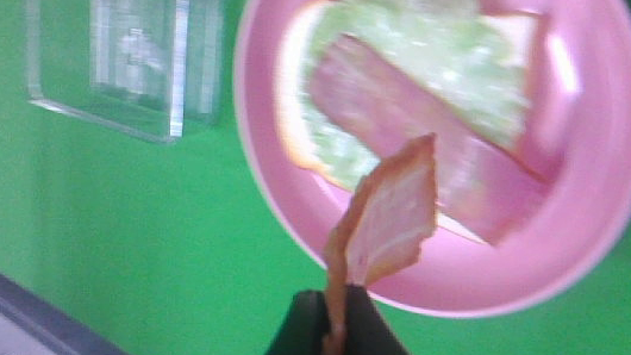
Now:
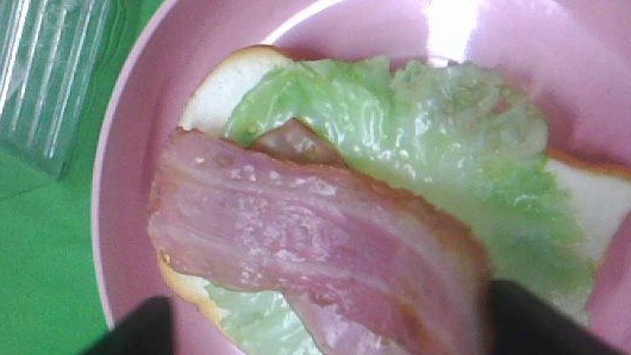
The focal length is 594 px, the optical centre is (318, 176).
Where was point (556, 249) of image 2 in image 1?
[496, 63]
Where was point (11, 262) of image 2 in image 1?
[190, 189]
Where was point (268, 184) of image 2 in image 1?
[332, 70]
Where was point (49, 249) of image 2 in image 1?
[213, 172]
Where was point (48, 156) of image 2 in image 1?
[203, 112]
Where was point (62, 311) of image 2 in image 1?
[227, 211]
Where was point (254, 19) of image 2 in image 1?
out of view
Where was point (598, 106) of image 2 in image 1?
out of view
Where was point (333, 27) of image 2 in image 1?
out of view
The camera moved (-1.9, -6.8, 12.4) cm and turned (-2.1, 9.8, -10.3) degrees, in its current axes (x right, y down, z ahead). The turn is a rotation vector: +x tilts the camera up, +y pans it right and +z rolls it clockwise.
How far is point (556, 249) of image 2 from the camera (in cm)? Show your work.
Match in image 1: (496, 63)
Lens distortion: small
With the camera's turn undone = (496, 63) rotated by (2.1, -9.8, 10.3) degrees = (409, 69)
Shift in y = 69 - 249 = -180 px
Pixels from centre = 69 - 176 = -107 px
Depth = (focal length · move down - pixels from centre · move ahead) / shift = (594 · (-6.8) - (-107) · 12.4) / (-180) = (-4039.2 - (-1326.8)) / (-180) = -2712.4 / (-180) = 15.1 cm
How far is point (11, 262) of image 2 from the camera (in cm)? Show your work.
Match in image 1: (190, 189)
Lens distortion: small
With the camera's turn undone = (190, 189) rotated by (2.1, -9.8, 10.3) degrees = (81, 134)
Shift in y = 134 - 262 = -128 px
Pixels from centre = 134 - 176 = -42 px
Depth = (focal length · move down - pixels from centre · move ahead) / shift = (594 · (-6.8) - (-42) · 12.4) / (-128) = (-4039.2 - (-520.8)) / (-128) = -3518.4 / (-128) = 27.5 cm
